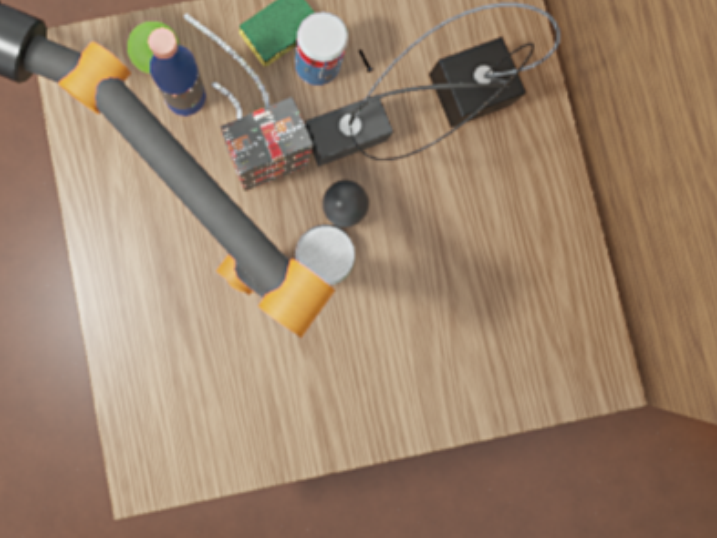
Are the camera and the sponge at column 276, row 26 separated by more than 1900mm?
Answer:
no
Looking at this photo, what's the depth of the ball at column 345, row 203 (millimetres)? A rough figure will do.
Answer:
981mm
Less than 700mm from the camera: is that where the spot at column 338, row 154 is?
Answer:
no
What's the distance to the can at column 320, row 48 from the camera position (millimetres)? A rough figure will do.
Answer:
928mm
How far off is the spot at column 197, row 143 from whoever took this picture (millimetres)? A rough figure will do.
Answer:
1025mm
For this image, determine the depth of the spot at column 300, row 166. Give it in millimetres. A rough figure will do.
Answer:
1020mm
